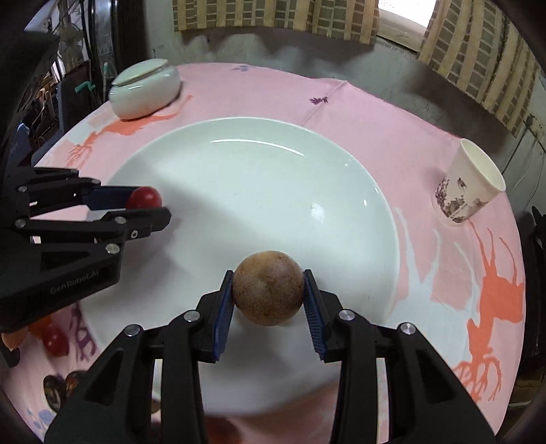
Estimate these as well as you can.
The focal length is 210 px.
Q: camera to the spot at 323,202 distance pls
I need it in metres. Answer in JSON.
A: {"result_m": 0.176}
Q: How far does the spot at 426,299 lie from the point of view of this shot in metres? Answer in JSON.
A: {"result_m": 0.134}
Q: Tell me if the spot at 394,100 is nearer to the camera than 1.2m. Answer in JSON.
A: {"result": true}
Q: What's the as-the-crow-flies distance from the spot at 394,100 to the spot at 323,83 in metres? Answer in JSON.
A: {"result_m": 0.509}
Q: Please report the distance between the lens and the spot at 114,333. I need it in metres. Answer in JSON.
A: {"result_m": 0.098}
